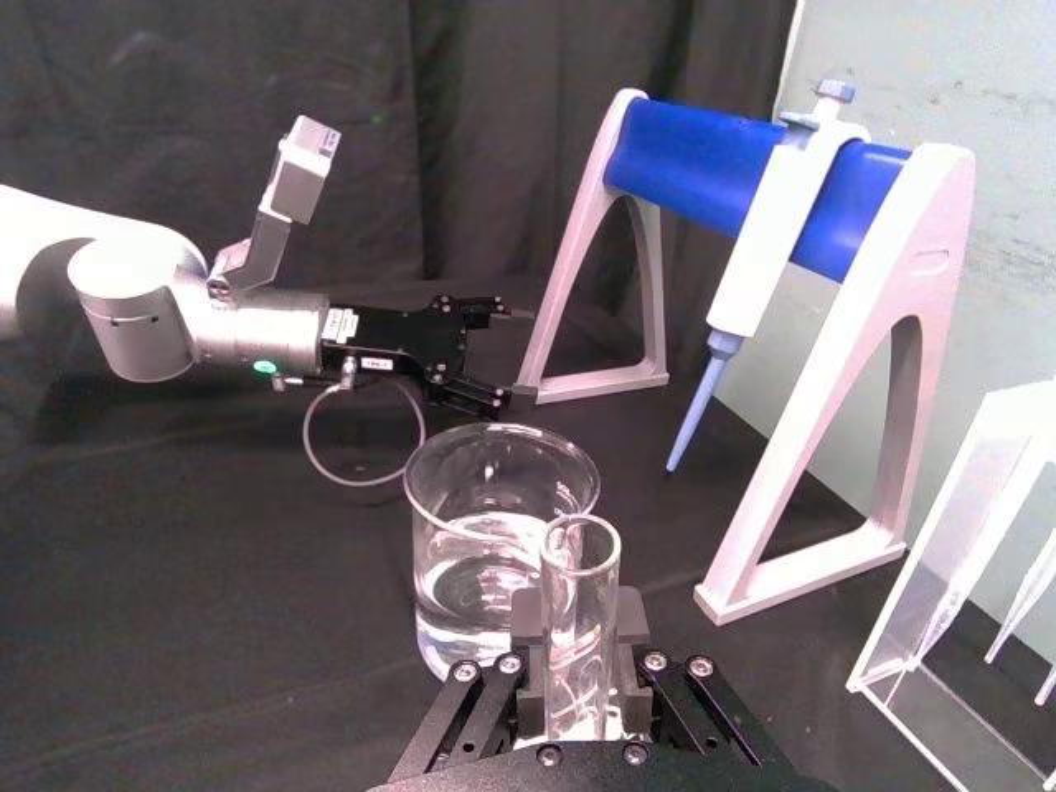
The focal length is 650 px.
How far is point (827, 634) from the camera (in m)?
0.397
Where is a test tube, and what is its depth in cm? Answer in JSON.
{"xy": [581, 543], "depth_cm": 13.9}
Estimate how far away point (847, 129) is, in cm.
33.6
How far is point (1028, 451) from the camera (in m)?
0.274
